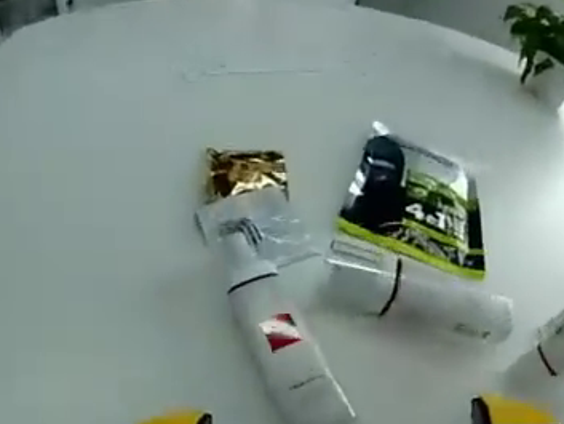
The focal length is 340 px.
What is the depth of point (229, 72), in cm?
36.0
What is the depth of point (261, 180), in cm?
24.7
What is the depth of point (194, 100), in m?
0.31
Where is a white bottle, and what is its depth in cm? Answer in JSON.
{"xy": [310, 400], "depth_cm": 13.4}
